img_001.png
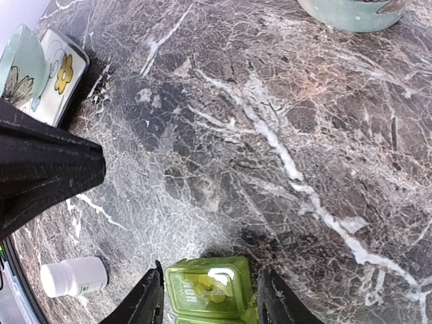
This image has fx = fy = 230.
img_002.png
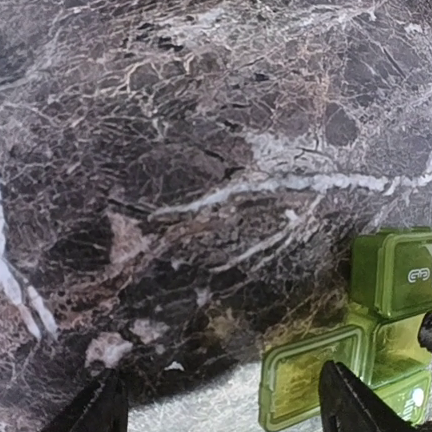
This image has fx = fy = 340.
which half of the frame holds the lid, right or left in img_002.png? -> Right
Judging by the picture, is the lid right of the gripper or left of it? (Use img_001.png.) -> Left
